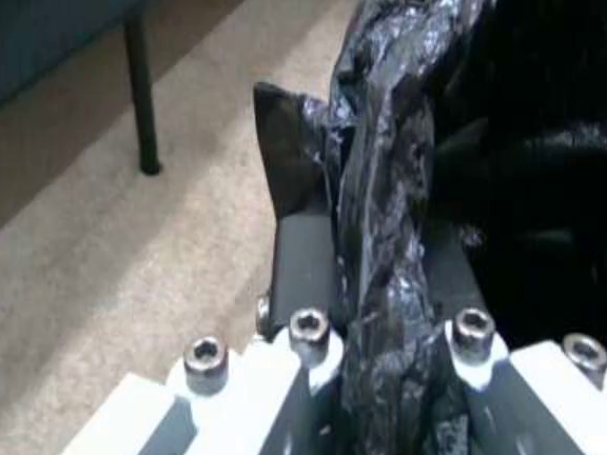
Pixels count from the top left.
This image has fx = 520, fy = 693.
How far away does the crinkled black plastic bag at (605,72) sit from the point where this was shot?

16.7 centimeters.

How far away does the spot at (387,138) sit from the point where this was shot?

10.2 centimeters.

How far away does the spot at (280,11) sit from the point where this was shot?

97.5 centimeters.

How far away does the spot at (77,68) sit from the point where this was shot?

78.1 centimeters.

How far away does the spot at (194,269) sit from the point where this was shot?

58.5 centimeters.

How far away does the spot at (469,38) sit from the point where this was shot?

11.1 centimeters.

